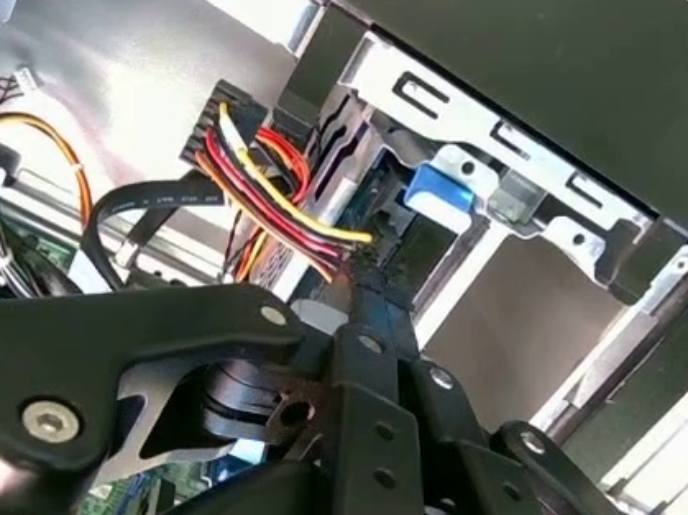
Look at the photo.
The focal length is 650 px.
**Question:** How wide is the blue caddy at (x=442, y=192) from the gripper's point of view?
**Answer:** roughly 17 mm

